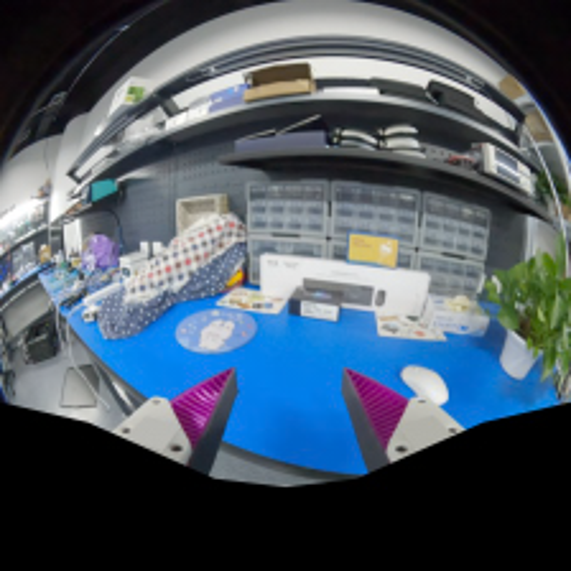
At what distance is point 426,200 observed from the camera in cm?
53.6

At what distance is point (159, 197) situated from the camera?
3.466 feet

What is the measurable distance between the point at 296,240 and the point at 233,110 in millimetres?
530

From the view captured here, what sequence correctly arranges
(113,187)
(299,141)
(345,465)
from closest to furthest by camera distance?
(345,465) < (299,141) < (113,187)

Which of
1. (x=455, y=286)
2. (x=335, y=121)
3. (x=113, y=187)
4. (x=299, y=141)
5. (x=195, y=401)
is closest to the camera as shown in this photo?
(x=195, y=401)

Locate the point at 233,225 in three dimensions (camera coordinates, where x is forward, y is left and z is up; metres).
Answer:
(0.805, 0.198, 0.223)

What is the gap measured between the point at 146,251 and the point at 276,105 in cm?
113.6

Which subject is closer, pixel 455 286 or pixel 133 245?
pixel 455 286

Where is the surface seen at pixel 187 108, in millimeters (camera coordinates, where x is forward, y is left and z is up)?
(702, 459, 822)

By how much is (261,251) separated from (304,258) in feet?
0.590

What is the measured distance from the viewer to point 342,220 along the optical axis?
0.648m

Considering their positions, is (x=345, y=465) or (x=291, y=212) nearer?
(x=345, y=465)

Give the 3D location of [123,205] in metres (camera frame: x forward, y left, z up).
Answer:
(1.198, 1.162, 0.570)

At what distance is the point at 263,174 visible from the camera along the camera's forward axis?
2.727ft

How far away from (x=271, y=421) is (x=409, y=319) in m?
0.497

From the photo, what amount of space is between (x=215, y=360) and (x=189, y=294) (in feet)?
1.092

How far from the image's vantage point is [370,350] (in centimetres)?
46.8

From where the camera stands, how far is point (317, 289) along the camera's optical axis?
674 mm

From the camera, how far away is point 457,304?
494mm

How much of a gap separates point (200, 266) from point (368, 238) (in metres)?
0.532

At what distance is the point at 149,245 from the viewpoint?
3.884ft

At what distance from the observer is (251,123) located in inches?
29.93

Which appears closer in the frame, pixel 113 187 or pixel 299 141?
pixel 299 141
